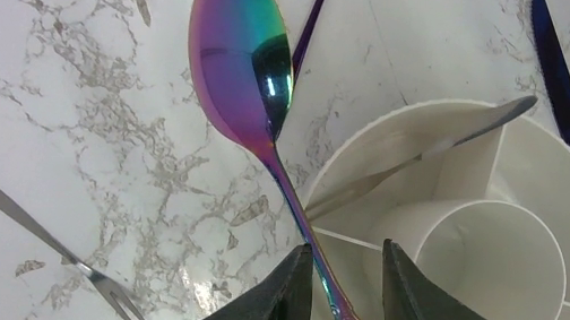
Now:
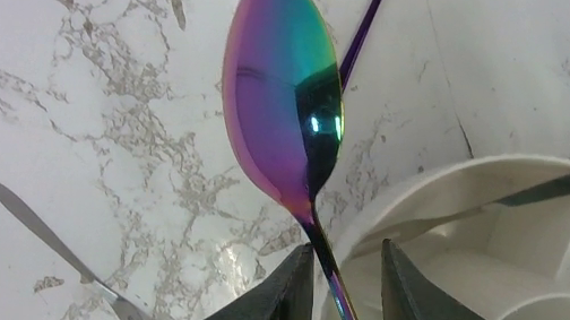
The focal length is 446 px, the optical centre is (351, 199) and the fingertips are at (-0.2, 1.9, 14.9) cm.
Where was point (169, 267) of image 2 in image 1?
[146, 243]
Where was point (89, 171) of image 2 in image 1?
[66, 158]
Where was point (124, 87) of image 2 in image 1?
[96, 80]
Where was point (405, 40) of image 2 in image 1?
[349, 28]
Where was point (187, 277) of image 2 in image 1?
[164, 251]
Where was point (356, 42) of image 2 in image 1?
[307, 32]
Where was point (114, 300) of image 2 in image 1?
[95, 278]
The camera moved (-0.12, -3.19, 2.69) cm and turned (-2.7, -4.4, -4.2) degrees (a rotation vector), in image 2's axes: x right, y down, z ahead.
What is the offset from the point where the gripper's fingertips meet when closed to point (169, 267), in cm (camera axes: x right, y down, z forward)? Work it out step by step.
Same point in image 1: (146, 243)
Lens distortion: small
Without the rotation = (146, 243) rotated by (2.7, 4.4, 4.2) degrees = (185, 207)
Disparity in y = 207 - 267 = -60 px
Pixels from centre = 207 - 199 = 8 px
Depth = (focal length * move down - pixels from centre * move ahead) / disparity = (446 * (-3.19) - 8 * 2.69) / (-60) = (-1422.74 - 21.52) / (-60) = -1444.26 / (-60) = 24.1 cm
Right of the camera = (x - centre x) * depth / focal length = (169 - 351) * 24.1 / 446 = -9.8 cm
Down from the camera = (y - centre y) * depth / focal length = (267 - 199) * 24.1 / 446 = 3.7 cm
From the fingertips = (right, down, depth) - fingertips = (-9.8, 3.7, 24.1) - (-0.2, 1.9, 14.9) = (-9.6, 1.8, 9.2) cm
Between the fingers? no
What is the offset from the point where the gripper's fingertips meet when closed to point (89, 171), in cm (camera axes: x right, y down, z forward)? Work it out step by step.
Same point in image 1: (66, 158)
Lens distortion: small
Without the rotation = (66, 158) rotated by (2.7, 4.4, 4.2) degrees = (115, 120)
Disparity in y = 120 - 171 = -51 px
Pixels from centre = 120 - 199 = -79 px
Depth = (focal length * move down - pixels from centre * move ahead) / disparity = (446 * (-3.19) - (-79) * 2.69) / (-51) = (-1422.74 - (-212.51)) / (-51) = -1210.23 / (-51) = 23.7 cm
Right of the camera ≈ -14.1 cm
Down from the camera ≈ -1.5 cm
From the fingertips = (right, down, depth) - fingertips = (-14.1, -1.5, 23.7) - (-0.2, 1.9, 14.9) = (-13.9, -3.4, 8.8) cm
Between the fingers? no
